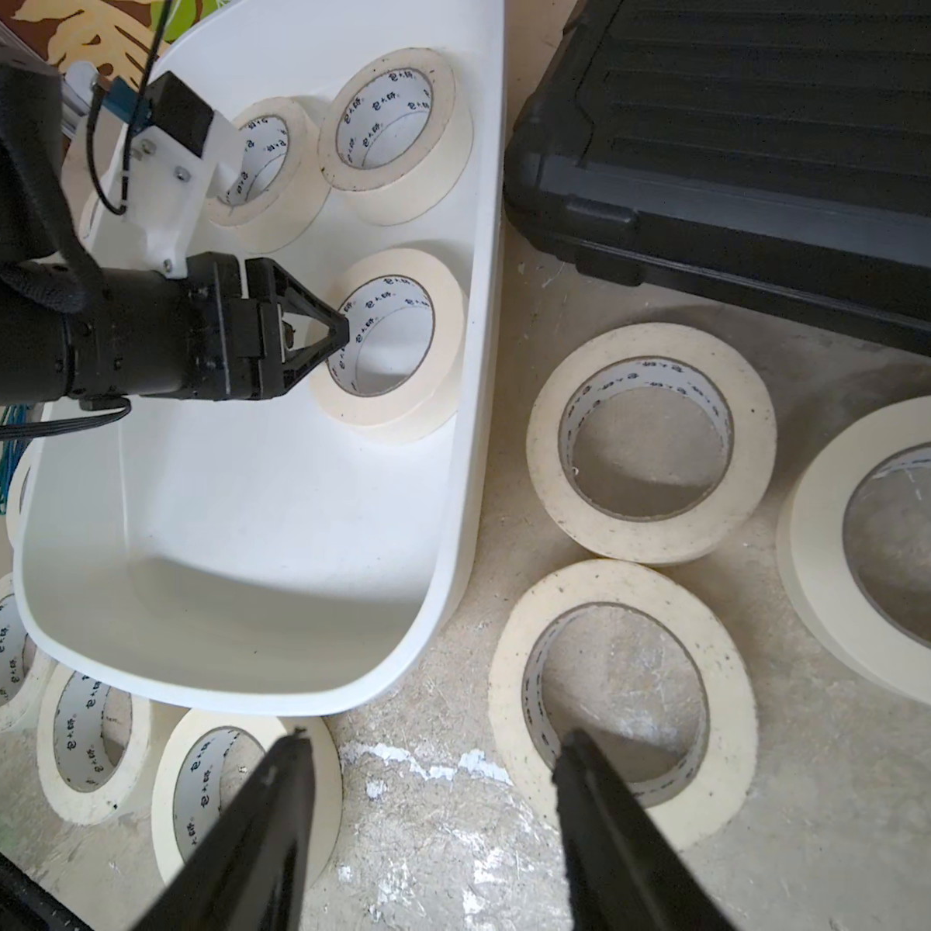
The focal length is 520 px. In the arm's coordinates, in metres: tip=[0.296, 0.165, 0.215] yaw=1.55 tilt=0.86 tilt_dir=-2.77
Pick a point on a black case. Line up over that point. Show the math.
Black case: pixel (898, 172)
Spot straight below the gripper: (589, 689)
Offset right in the picture ≈ 0.145 m
Offset up in the picture ≈ 0.184 m
Picture right, in the arm's axes = (cos(yaw), sin(yaw)) = (cos(1.55), sin(1.55)) = (0.021, 1.000)
Picture up, in the arm's axes = (-sin(yaw), cos(yaw)) = (-1.000, 0.021)
Move = offset right * picture right + offset up * picture up = 0.145 * (0.021, 1.000) + 0.184 * (-1.000, 0.021) = (-0.181, 0.149) m
Target = tip + move = (0.296, 0.165) + (-0.181, 0.149) = (0.115, 0.314) m
Distance to move = sqrt((-0.181)^2 + 0.149^2) = 0.234 m
Already lined up (within 0.02 m)? 0.234 >= 0.02, so no
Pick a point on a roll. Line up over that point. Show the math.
Roll: pixel (671, 357)
Spot straight below the gripper: (589, 689)
Offset right in the picture ≈ 0.059 m
Offset up in the picture ≈ 0.148 m
Picture right, in the arm's axes = (cos(yaw), sin(yaw)) = (cos(1.55), sin(1.55)) = (0.021, 1.000)
Picture up, in the arm's axes = (-sin(yaw), cos(yaw)) = (-1.000, 0.021)
Move = offset right * picture right + offset up * picture up = 0.059 * (0.021, 1.000) + 0.148 * (-1.000, 0.021) = (-0.147, 0.062) m
Target = tip + move = (0.296, 0.165) + (-0.147, 0.062) = (0.149, 0.227) m
Distance to move = sqrt((-0.147)^2 + 0.062^2) = 0.160 m
Already lined up (within 0.02 m)? 0.160 >= 0.02, so no
